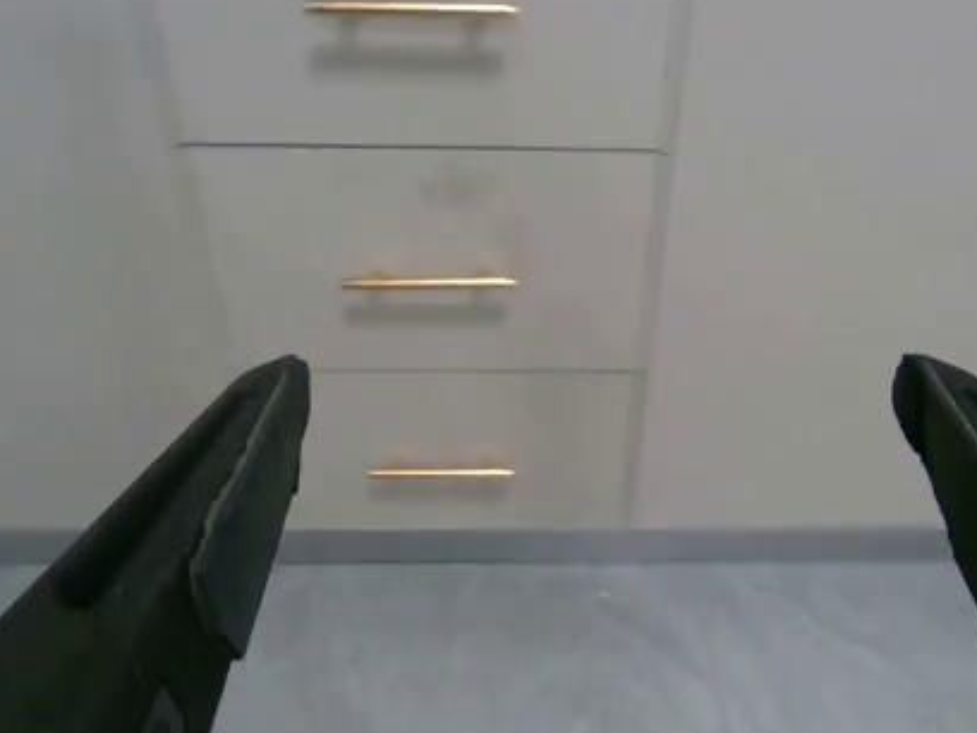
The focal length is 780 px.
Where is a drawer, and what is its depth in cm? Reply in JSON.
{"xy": [539, 80], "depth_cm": 63.0}
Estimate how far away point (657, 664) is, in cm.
88.3
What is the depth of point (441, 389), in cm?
81.8
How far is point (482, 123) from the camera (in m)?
0.65
